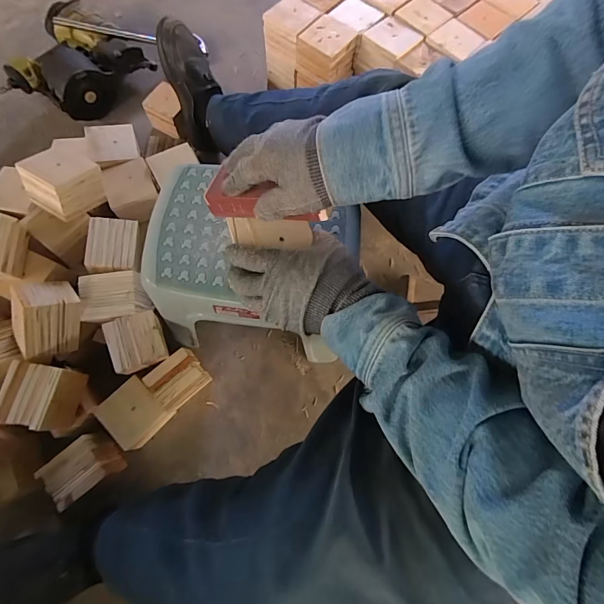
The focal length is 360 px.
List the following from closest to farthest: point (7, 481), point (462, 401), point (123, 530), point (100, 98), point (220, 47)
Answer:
point (462, 401), point (123, 530), point (7, 481), point (100, 98), point (220, 47)

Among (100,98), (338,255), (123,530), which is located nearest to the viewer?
(338,255)

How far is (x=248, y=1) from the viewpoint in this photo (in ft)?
3.62

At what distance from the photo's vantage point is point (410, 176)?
0.31 metres

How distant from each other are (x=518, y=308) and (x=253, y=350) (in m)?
0.62

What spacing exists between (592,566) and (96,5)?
1569mm

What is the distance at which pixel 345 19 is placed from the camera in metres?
0.76

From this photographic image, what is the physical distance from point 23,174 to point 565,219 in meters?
0.77

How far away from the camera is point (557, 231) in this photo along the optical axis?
21.6 centimetres

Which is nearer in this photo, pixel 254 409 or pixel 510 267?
pixel 510 267

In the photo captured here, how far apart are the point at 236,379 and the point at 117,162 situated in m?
0.51

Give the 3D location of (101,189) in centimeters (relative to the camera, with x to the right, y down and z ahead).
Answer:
(-38.2, -21.5, 67.4)

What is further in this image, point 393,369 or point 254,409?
point 254,409

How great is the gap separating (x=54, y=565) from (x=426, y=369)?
0.63 meters

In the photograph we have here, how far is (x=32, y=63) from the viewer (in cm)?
86.1

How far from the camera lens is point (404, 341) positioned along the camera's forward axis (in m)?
0.31

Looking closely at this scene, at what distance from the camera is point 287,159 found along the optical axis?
0.33 metres

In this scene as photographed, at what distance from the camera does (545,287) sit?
213 mm

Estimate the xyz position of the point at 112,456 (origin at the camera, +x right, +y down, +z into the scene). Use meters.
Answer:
(-0.376, 0.305, 0.723)

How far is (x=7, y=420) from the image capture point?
55.1 centimetres

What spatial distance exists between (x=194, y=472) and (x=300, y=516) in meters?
0.51

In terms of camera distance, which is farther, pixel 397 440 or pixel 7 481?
pixel 7 481

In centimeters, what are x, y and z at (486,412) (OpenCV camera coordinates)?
(13.0, 7.8, 26.6)
